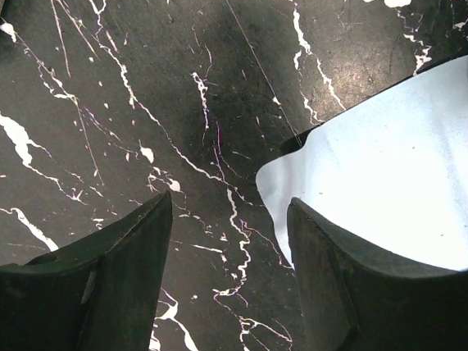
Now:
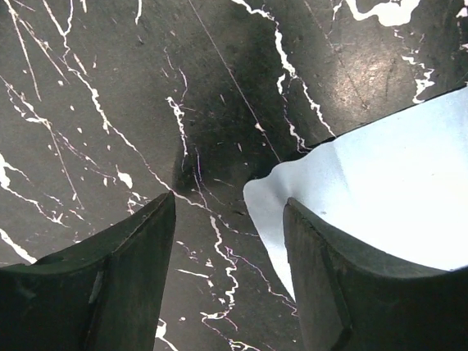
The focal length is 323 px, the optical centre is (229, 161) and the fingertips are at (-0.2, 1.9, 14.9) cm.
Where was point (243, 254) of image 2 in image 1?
[256, 227]
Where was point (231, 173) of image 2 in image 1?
[249, 146]
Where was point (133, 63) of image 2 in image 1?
[162, 40]
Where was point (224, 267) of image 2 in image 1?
[237, 241]
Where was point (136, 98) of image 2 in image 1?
[163, 74]
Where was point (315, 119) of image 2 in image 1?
[327, 92]
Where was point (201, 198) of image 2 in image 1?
[219, 171]
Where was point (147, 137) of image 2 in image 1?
[171, 111]
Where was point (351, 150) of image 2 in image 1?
[357, 122]
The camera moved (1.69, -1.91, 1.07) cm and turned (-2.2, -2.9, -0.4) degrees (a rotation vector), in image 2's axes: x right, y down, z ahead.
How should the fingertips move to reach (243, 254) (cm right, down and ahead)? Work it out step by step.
Same point in image 1: (256, 227)
Lens distortion: small
With the camera's turn undone = (256, 227) rotated by (2.2, 2.9, 0.4) degrees = (272, 215)
Parallax in y = 215 − 254 = -39 px
Pixels from centre = 215 − 161 = 54 px
Depth = (focal length × move down − pixels from centre × move ahead) ÷ parallax = (323 × (-1.91) − 54 × 1.07) ÷ (-39) = (-616.93 − 57.78) ÷ (-39) = -674.71 ÷ (-39) = 17.3 cm
Right of the camera = (x − centre x) × depth ÷ focal length = (243 − 229) × 17.3 ÷ 323 = 0.7 cm
Down from the camera = (y − centre y) × depth ÷ focal length = (254 − 161) × 17.3 ÷ 323 = 5.0 cm
Offset = (right, down, depth) − fingertips = (0.7, 5.0, 17.3) − (-0.2, 1.9, 14.9) = (0.9, 3.1, 2.4) cm
Between the fingers? no
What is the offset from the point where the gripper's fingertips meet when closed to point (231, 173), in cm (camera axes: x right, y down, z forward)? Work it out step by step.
Same point in image 1: (249, 146)
Lens distortion: small
With the camera's turn undone = (249, 146) rotated by (2.2, 2.9, 0.4) degrees = (266, 134)
Parallax in y = 134 − 173 = -39 px
Pixels from centre = 134 − 161 = -27 px
Depth = (focal length × move down − pixels from centre × move ahead) ÷ parallax = (323 × (-1.91) − (-27) × 1.07) ÷ (-39) = (-616.93 − (-28.89)) ÷ (-39) = -588.04 ÷ (-39) = 15.1 cm
Right of the camera = (x − centre x) × depth ÷ focal length = (231 − 229) × 15.1 ÷ 323 = 0.1 cm
Down from the camera = (y − centre y) × depth ÷ focal length = (173 − 161) × 15.1 ÷ 323 = 0.6 cm
Offset = (right, down, depth) − fingertips = (0.1, 0.6, 15.1) − (-0.2, 1.9, 14.9) = (0.3, -1.3, 0.2) cm
Between the fingers? maybe
